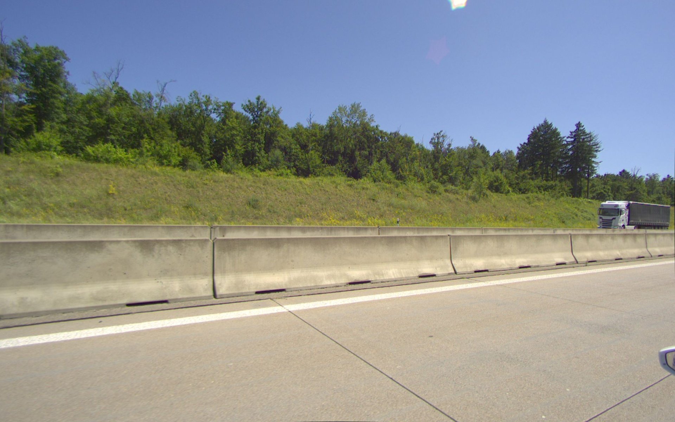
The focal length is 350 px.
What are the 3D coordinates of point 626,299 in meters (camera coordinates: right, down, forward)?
(5.23, 1.51, 6.32)

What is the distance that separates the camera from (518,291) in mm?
6722

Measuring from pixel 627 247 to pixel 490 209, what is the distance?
38.9 metres

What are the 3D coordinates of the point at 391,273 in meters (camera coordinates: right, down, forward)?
(1.17, 1.32, 7.98)

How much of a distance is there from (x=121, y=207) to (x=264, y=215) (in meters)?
11.3

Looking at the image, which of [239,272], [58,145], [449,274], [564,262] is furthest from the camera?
[58,145]

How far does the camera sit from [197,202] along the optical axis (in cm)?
2988

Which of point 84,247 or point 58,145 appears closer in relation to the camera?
point 84,247

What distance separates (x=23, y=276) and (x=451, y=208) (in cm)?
4720

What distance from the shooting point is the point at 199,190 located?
104 feet

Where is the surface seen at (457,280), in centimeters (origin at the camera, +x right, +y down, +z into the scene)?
(261, 143, 771)

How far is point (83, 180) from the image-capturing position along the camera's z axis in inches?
1104

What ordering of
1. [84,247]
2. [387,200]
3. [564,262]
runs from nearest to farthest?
1. [84,247]
2. [564,262]
3. [387,200]

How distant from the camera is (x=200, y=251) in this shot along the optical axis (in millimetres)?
6030

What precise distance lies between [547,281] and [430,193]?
4264 cm

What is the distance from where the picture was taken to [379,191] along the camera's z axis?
145 feet

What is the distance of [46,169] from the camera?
90.2ft

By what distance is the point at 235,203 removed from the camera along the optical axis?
32055 mm

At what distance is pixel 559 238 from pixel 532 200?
55569 mm

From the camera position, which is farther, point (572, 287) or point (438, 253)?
point (438, 253)

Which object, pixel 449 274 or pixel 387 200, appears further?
pixel 387 200

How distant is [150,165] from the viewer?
32552mm

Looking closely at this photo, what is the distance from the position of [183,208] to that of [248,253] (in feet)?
82.9
